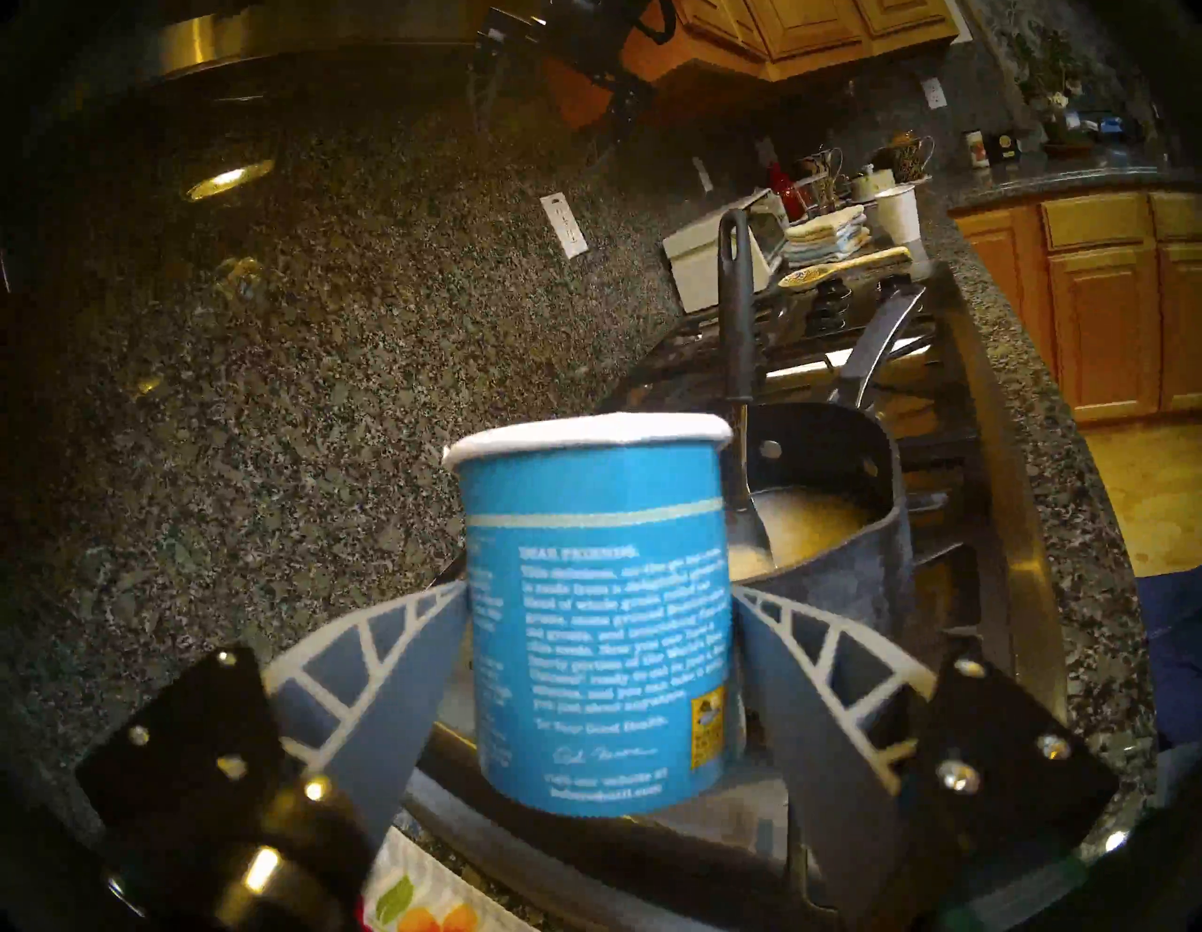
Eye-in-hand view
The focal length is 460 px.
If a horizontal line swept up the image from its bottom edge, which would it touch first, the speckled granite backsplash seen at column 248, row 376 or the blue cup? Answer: the blue cup
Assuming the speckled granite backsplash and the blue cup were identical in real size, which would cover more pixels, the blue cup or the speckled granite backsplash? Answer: the blue cup
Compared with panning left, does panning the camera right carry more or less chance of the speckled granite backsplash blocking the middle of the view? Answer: less
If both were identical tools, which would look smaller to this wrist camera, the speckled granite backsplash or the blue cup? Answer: the speckled granite backsplash
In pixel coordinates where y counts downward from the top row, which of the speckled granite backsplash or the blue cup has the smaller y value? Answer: the speckled granite backsplash
